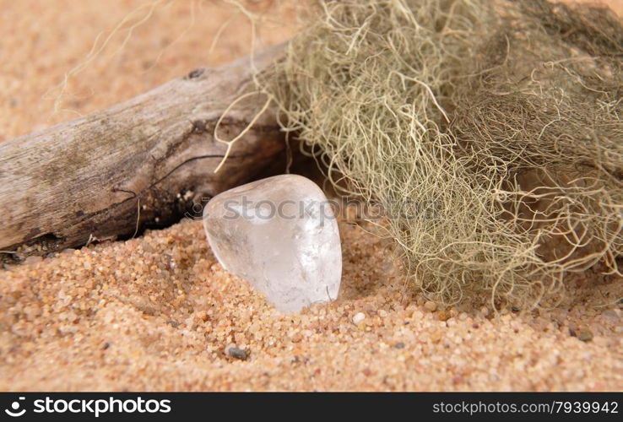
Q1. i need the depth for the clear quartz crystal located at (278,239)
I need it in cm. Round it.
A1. Roughly 13 centimeters

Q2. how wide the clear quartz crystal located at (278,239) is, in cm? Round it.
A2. Roughly 2 centimeters

